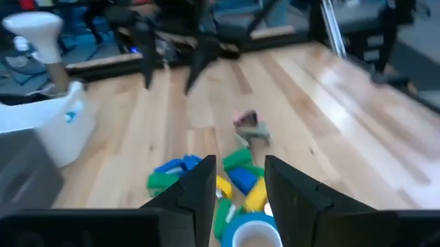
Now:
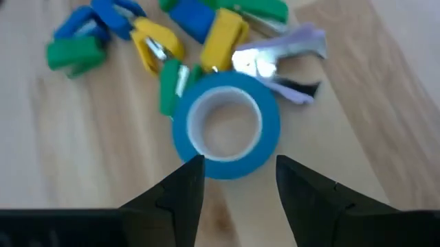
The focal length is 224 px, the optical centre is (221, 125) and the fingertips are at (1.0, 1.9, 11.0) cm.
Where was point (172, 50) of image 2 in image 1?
[227, 193]
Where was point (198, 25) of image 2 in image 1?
[246, 183]
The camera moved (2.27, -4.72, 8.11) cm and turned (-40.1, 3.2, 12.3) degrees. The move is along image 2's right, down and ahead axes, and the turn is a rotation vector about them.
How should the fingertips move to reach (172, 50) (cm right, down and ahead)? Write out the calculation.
Match in image 1: (227, 193)
Lens distortion: small
Corrected for the turn = (227, 193) rotated by (40.1, -3.2, -12.3) degrees = (211, 29)
Disparity in x = 211 - 172 = 39 px
Pixels from centre = 211 - 221 = -10 px
Depth = (focal length * move right - pixels from centre * move ahead) / disparity = (224 * 2.27 - (-10) * 8.11) / 39 = (508.48 - (-81.1)) / 39 = 589.58 / 39 = 15.1 cm
Right of the camera = (x - centre x) * depth / focal length = (172 - 221) * 15.1 / 224 = -3.3 cm
Down from the camera = (y - centre y) * depth / focal length = (50 - 125) * 15.1 / 224 = -5.1 cm
From the fingertips = (right, down, depth) - fingertips = (-3.3, -5.1, 15.1) - (1.0, 1.9, 11.0) = (-4.3, -7.0, 4.1) cm
Between the fingers? no
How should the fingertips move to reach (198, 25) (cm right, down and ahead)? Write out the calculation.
Match in image 1: (246, 183)
Lens distortion: small
Corrected for the turn = (246, 183) rotated by (40.1, -3.2, -12.3) degrees = (229, 13)
Disparity in x = 229 - 198 = 31 px
Pixels from centre = 229 - 221 = 8 px
Depth = (focal length * move right - pixels from centre * move ahead) / disparity = (224 * 2.27 - 8 * 8.11) / 31 = (508.48 - 64.88) / 31 = 443.6 / 31 = 14.3 cm
Right of the camera = (x - centre x) * depth / focal length = (198 - 221) * 14.3 / 224 = -1.5 cm
Down from the camera = (y - centre y) * depth / focal length = (25 - 125) * 14.3 / 224 = -6.4 cm
From the fingertips = (right, down, depth) - fingertips = (-1.5, -6.4, 14.3) - (1.0, 1.9, 11.0) = (-2.5, -8.3, 3.3) cm
Between the fingers? no
